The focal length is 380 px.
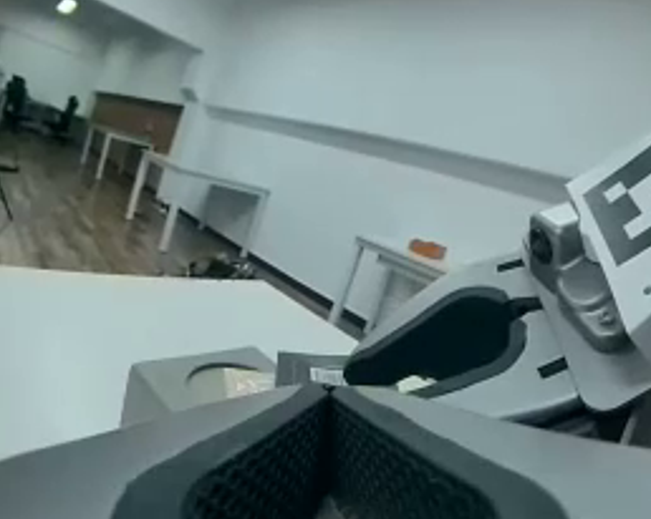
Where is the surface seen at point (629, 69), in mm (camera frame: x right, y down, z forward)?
(1801, -1056, 1709)

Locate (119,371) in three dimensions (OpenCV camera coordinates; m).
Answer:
(-0.192, 0.110, 0.336)

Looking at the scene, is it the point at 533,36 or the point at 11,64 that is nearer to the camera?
the point at 533,36

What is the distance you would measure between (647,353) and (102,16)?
6660 mm

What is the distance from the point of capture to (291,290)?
129.65 inches

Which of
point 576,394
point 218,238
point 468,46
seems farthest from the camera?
point 218,238

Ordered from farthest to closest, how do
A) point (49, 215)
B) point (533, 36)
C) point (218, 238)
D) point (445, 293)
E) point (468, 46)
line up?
1. point (218, 238)
2. point (49, 215)
3. point (468, 46)
4. point (533, 36)
5. point (445, 293)

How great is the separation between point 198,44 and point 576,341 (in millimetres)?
4920

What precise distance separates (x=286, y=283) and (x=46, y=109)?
4.795m

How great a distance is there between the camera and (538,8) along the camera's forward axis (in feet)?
6.579

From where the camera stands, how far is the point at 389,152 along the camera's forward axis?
282.7 centimetres

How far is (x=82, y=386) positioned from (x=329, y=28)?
3.604 m

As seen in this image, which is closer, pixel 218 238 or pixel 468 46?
pixel 468 46

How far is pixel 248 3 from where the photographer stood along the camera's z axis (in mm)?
3874

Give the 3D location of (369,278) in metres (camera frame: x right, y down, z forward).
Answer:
(0.336, 0.148, 2.919)

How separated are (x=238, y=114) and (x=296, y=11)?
1.287 meters

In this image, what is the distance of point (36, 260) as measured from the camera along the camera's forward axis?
199.4cm

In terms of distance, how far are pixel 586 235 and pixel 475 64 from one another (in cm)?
271.3

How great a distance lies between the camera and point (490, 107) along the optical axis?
2264 millimetres

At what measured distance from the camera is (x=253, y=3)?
12.536 ft

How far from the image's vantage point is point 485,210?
2.389 meters

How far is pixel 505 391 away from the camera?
136 millimetres

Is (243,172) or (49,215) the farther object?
(243,172)
